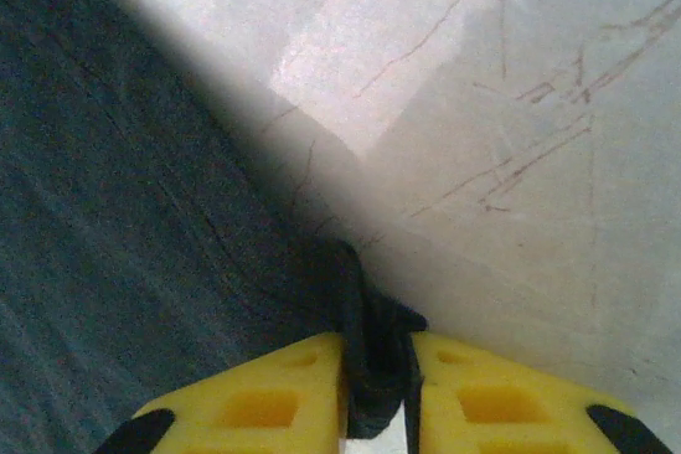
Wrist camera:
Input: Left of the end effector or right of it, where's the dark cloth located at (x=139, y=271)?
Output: Left
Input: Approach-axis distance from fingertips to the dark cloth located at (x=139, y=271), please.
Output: 0.8 in
